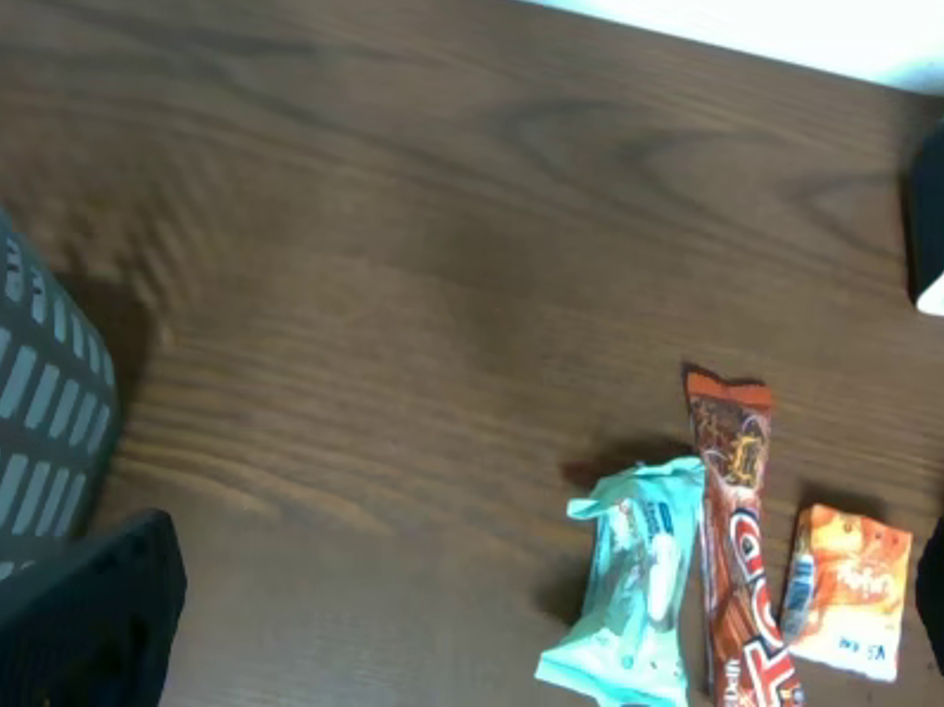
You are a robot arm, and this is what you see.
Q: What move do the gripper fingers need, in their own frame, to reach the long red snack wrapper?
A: 97 mm to the right, then 252 mm down, then 179 mm forward
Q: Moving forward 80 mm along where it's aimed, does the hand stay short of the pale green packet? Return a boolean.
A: true
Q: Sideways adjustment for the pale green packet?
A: 31 mm to the right
